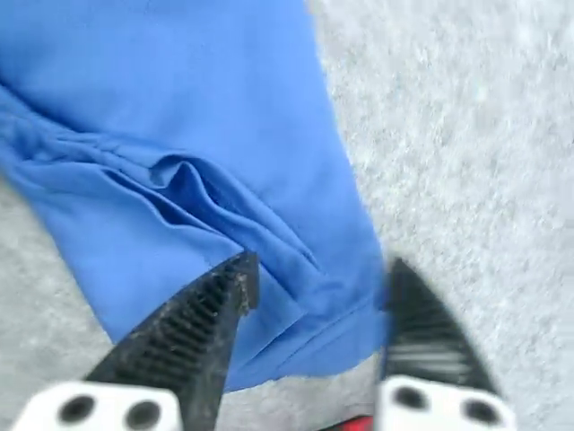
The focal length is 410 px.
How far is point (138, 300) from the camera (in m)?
0.163
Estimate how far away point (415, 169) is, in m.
0.204
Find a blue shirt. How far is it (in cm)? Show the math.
Location: (178, 162)
Opposite edges: (23, 196), (359, 196)
Size in pixels = 359 - 23 = 336 px
True size ~ 14.1 cm
Distance from the camera = focal length * true size / size in pixels = 410 * 14.1 / 336 = 17.2 cm
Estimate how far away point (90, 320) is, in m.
0.176
